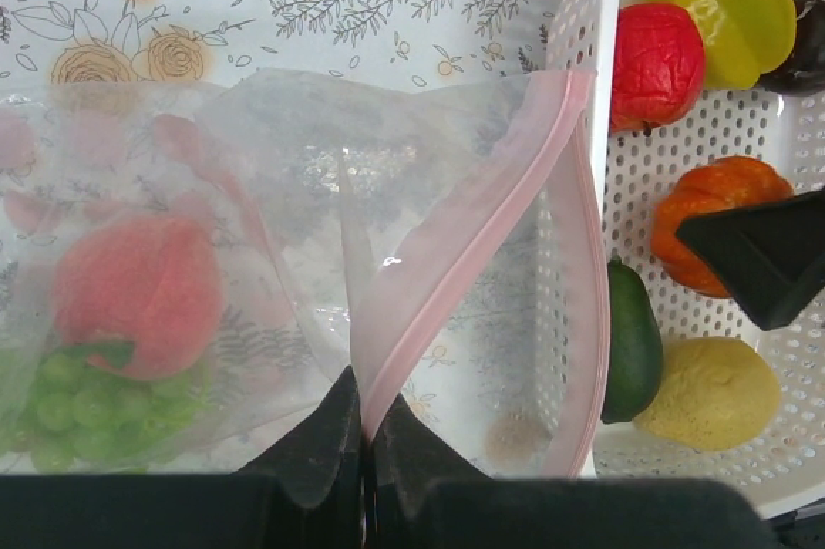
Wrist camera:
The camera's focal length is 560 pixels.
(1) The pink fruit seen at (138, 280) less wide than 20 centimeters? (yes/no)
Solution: yes
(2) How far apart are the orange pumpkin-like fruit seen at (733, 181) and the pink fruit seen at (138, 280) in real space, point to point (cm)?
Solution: 32.2 centimeters
